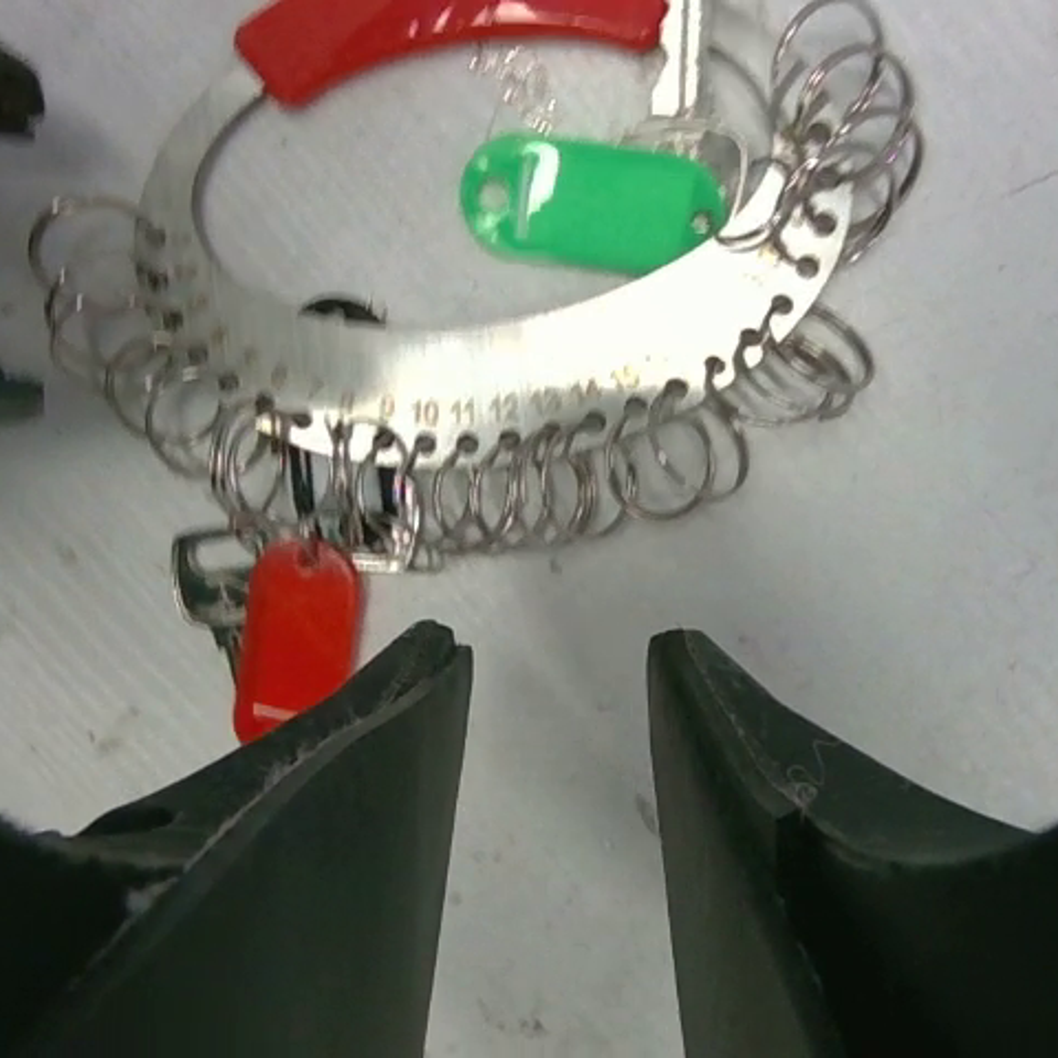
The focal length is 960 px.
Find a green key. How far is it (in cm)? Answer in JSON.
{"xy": [583, 203], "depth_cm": 17.6}
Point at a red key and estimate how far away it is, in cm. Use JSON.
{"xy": [303, 583], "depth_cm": 19.1}
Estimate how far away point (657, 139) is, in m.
0.176
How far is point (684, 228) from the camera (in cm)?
17.5
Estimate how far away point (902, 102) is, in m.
0.172
